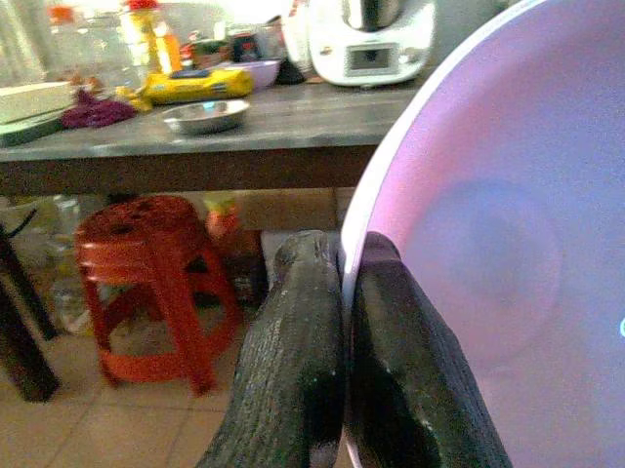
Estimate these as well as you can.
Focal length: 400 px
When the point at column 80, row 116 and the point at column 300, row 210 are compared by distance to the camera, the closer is the point at column 80, row 116.
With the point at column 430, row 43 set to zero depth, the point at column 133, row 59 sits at 28.3 cm.
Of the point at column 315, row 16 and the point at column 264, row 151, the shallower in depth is the point at column 264, row 151.
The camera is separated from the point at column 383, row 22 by 89.4 cm.
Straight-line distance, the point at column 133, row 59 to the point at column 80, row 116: 45.3 cm.
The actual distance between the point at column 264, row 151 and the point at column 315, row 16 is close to 51.7 cm.
